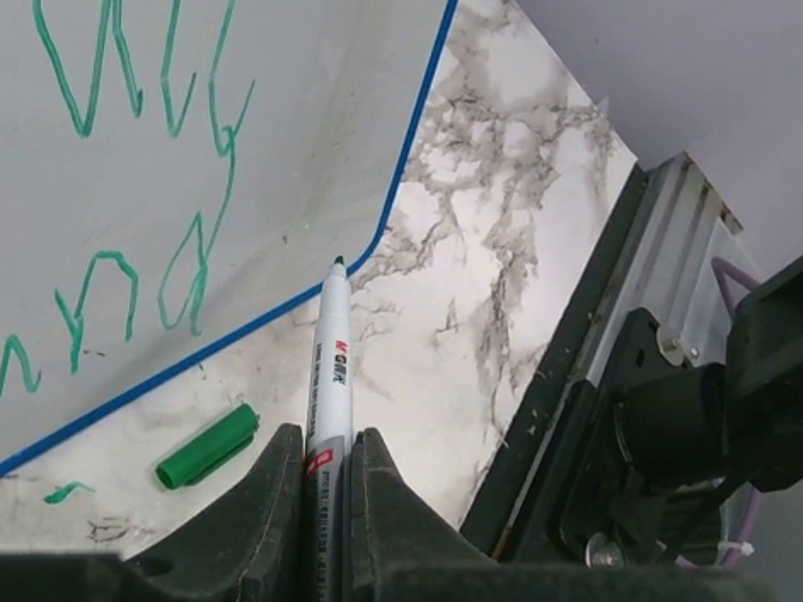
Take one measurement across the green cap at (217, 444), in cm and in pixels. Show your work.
Physical size ~ 4.3 cm
Edges: (162, 484), (258, 415)
Size in pixels = sqrt((258 - 162)**2 + (484 - 415)**2) = 118 px
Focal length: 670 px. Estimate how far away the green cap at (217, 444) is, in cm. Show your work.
Distance = focal length * physical size / size in pixels = 670 * 4.3 / 118 = 24.4 cm
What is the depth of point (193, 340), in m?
0.25
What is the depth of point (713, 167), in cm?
57.8
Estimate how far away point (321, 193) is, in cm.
25.8
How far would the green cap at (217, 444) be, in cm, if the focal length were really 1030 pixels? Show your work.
Distance = focal length * physical size / size in pixels = 1030 * 4.3 / 118 = 37.5 cm
